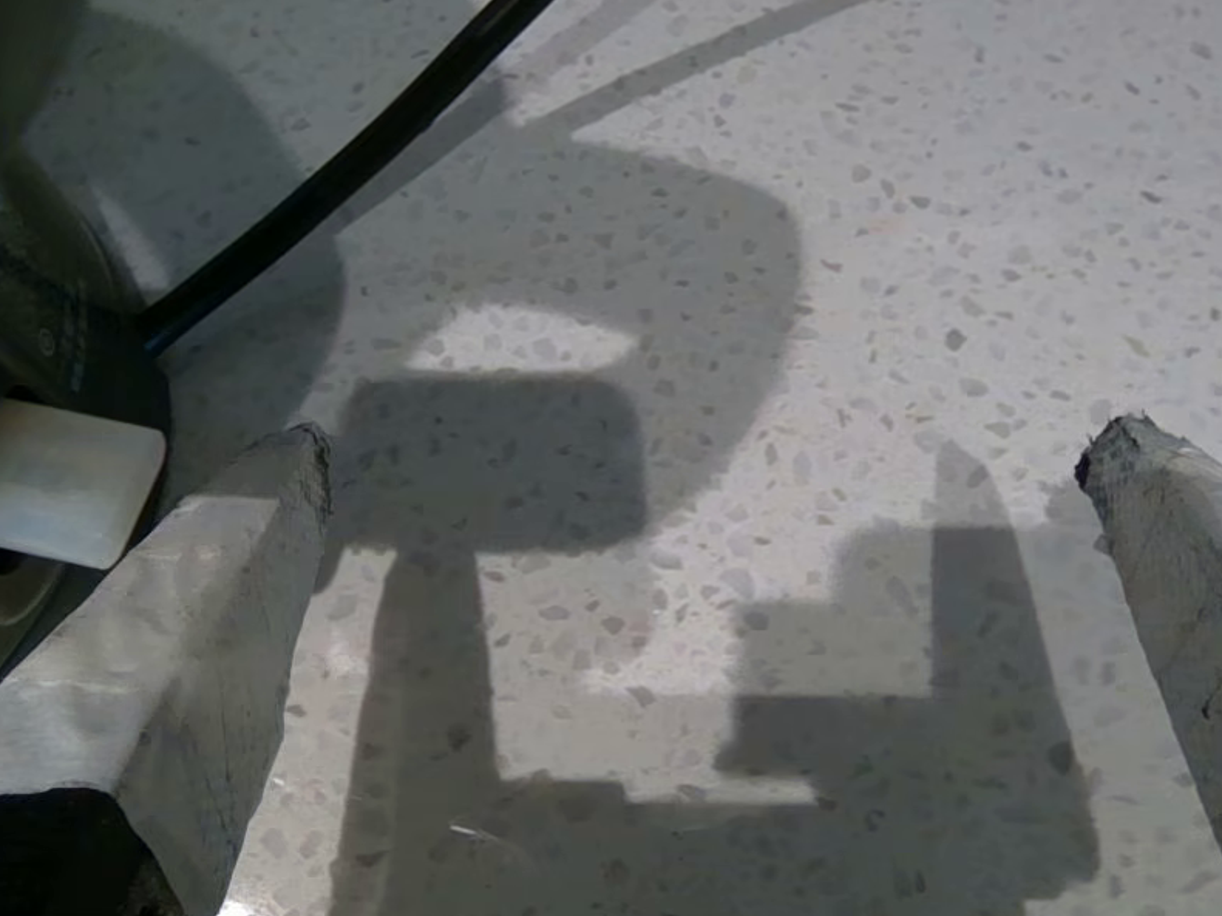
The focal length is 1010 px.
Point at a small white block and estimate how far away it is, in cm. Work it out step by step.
Pixel: (47, 491)
Edge pixels: (35, 555), (66, 412)
Span in the image = √((66 − 35)² + (555 − 412)²) = 146 px
True span ≈ 1.8 cm
Depth = focal length × true span / span in the image = 1010 × 1.8 / 146 = 12.5 cm
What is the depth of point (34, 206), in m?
0.15
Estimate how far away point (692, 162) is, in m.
0.21
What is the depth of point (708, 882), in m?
0.15
